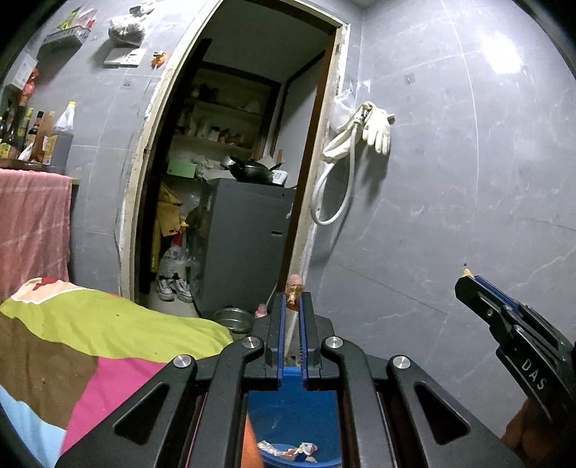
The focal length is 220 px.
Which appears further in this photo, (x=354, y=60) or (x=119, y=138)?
(x=354, y=60)

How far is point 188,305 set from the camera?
1342mm

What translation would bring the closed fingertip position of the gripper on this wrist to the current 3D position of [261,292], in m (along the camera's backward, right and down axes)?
(-1.162, -0.163, 0.262)

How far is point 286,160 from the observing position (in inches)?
63.09

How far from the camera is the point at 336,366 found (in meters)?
0.068

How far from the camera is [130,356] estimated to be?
0.212 metres

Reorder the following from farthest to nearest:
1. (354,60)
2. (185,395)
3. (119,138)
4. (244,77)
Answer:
(244,77)
(354,60)
(119,138)
(185,395)

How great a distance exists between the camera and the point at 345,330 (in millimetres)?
811

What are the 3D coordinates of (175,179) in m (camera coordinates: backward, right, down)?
(-1.641, -0.959, -0.536)

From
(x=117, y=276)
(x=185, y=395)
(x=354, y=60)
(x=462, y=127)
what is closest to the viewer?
(x=185, y=395)

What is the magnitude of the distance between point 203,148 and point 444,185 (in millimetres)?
1891

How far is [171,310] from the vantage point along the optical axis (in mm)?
1215

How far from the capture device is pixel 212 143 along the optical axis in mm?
1794

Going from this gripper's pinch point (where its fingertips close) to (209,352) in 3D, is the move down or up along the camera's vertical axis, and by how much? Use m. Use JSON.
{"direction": "down", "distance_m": 0.115}

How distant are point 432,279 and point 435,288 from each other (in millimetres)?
28

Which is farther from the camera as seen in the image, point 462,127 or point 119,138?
point 119,138

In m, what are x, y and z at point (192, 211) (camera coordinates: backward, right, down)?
(-1.573, -0.740, -0.238)

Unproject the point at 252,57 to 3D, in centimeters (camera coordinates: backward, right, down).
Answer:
(-145.5, -32.9, -168.5)

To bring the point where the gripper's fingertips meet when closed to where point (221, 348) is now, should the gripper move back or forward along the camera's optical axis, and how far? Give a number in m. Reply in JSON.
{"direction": "forward", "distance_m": 0.137}

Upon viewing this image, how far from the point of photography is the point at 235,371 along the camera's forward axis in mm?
63

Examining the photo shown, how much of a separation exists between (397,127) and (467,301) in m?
0.783

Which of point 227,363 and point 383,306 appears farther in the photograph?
point 383,306

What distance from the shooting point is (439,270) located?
1.674 ft

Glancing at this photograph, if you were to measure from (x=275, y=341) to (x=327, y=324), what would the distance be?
0.086ft

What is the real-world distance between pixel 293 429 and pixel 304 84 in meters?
2.077

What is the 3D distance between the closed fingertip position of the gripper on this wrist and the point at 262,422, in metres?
0.473

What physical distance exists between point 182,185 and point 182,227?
0.391 m
